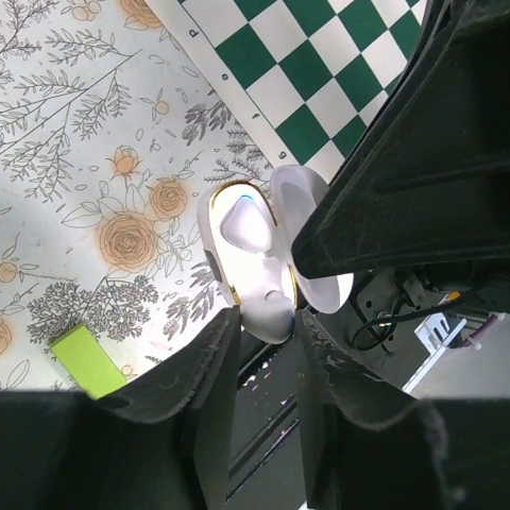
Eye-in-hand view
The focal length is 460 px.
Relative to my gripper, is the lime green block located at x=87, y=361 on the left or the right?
Left
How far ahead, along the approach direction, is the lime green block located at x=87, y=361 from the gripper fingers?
Roughly 59 mm
